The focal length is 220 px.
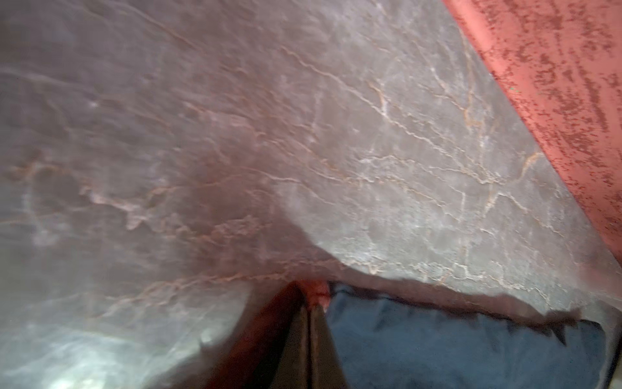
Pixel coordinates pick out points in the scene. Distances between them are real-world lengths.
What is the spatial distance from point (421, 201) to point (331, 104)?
9.1cm

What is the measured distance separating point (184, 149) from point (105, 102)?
2.9 cm

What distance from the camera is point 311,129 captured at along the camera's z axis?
0.116 m

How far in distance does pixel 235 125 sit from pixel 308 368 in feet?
0.309

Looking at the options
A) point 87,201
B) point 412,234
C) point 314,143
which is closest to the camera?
point 87,201

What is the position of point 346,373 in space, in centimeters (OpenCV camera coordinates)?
(2.3, 10.2, 13.2)

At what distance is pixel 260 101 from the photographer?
0.344 feet

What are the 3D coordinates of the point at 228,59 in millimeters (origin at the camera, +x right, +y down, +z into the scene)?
(-36, -56, 98)

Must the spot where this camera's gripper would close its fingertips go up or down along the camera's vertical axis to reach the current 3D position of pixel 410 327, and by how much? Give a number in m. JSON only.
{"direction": "down", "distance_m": 0.035}

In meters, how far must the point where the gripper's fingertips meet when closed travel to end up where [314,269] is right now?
0.029

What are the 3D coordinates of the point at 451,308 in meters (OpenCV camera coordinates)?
(0.114, 0.086, 0.175)

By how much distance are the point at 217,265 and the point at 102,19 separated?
0.322 feet

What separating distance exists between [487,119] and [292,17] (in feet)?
0.587

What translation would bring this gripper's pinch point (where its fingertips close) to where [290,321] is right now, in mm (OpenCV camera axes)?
(-9, 13, 22)

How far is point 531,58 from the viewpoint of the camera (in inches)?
7.51

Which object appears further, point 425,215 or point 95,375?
point 425,215

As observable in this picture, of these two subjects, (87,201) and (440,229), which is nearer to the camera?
(87,201)

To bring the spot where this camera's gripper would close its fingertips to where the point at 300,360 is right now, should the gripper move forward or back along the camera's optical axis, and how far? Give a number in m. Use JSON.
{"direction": "back", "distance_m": 0.029}

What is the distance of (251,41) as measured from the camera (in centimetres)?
10.2

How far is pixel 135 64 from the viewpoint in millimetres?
84

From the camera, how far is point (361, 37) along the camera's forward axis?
0.128m

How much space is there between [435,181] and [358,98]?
0.084 metres

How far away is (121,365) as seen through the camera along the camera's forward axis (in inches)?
3.38

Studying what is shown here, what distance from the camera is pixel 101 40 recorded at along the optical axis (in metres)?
0.080

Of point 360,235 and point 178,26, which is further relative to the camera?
point 360,235

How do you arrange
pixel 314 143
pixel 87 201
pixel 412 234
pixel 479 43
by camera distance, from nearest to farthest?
1. pixel 87 201
2. pixel 314 143
3. pixel 412 234
4. pixel 479 43

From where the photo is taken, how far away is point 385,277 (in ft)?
0.470
